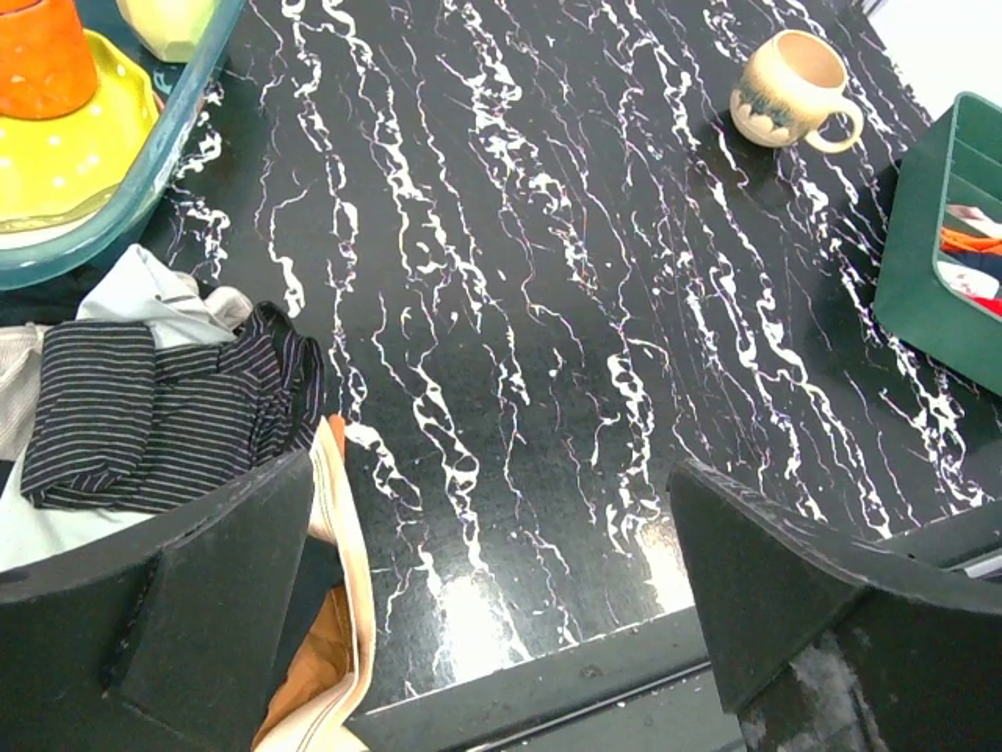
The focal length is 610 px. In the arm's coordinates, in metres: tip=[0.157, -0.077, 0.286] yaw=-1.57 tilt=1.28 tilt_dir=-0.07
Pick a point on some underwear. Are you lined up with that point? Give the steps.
Underwear: pixel (157, 411)
Spot straight below the gripper: (394, 574)
Gap right in the image ≈ -0.148 m
Gap up in the image ≈ 0.080 m
Image right, in the arm's axes = (cos(yaw), sin(yaw)) = (cos(-1.57), sin(-1.57)) = (0.001, -1.000)
Image up, in the arm's axes = (-sin(yaw), cos(yaw)) = (1.000, 0.001)
Move = gap right × image right + gap up × image up = -0.148 × (0.001, -1.000) + 0.080 × (1.000, 0.001) = (0.080, 0.148) m
Target = tip + move = (0.157, -0.077) + (0.080, 0.148) = (0.237, 0.071) m
Length of the move = √(0.080² + 0.148²) = 0.168 m
Lined up (within 0.02 m)? 0.168 ≥ 0.02, so no
